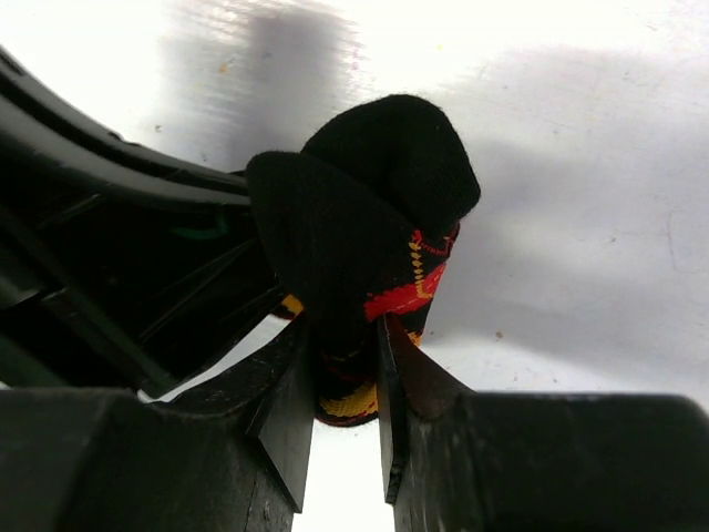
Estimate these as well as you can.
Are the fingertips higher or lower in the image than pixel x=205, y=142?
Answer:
lower
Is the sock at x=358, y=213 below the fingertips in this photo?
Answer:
no
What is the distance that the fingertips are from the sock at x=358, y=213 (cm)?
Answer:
4
